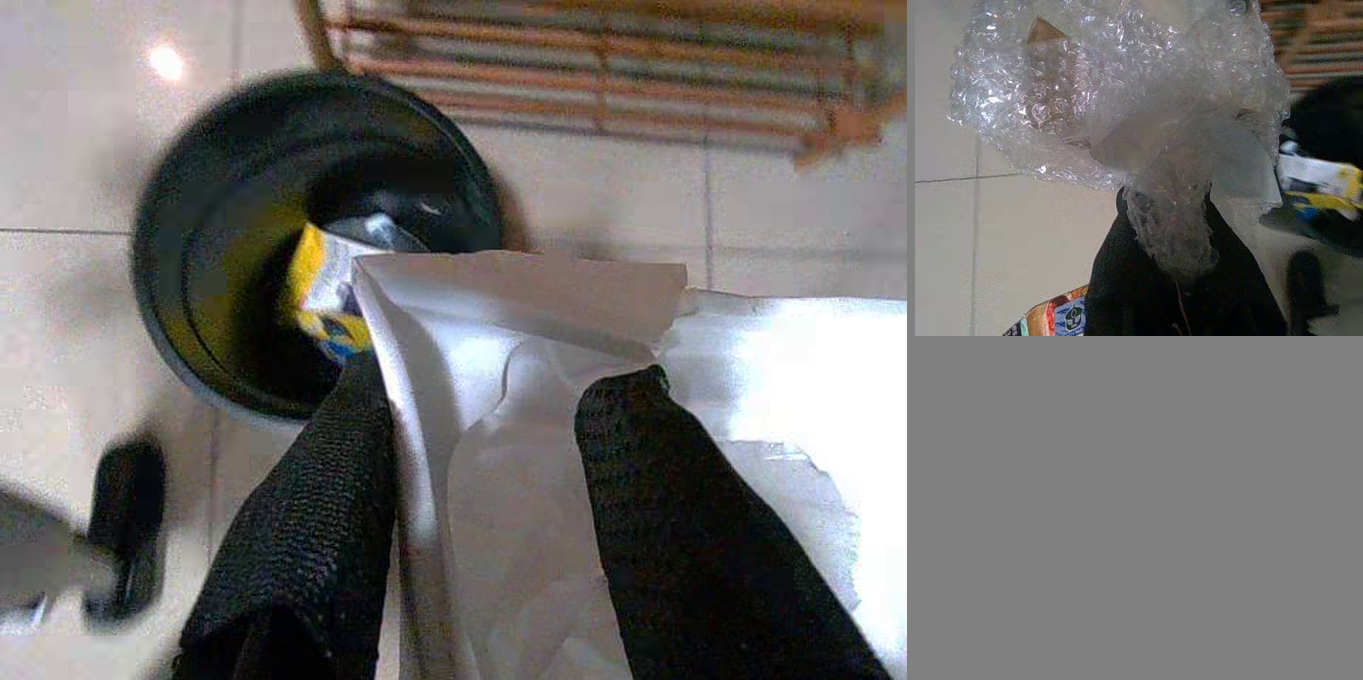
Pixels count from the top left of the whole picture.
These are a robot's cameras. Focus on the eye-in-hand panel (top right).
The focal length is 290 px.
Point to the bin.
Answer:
[1328,129]

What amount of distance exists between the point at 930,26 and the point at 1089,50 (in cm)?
95.6

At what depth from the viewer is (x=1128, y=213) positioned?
0.066 meters

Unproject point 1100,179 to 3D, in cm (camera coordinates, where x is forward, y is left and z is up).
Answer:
(11.5, 1.6, -0.5)

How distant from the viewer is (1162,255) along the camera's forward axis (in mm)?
62

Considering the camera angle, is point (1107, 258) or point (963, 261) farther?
point (963, 261)

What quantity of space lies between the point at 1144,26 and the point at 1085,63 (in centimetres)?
2.9

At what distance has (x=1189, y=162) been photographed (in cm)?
7.0

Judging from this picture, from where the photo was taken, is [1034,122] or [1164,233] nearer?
[1164,233]

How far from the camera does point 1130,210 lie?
0.066m

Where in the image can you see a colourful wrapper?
(1052, 318)

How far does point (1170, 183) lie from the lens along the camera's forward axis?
0.065 metres

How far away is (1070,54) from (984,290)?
724 mm

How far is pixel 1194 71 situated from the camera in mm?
108

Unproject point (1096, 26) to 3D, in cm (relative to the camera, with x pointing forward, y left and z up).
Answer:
(12.0, 1.9, 5.9)

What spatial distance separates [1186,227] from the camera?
0.204ft

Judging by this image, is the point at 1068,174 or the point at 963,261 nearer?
the point at 1068,174

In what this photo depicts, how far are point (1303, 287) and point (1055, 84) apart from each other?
67.3cm

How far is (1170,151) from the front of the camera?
7.1cm
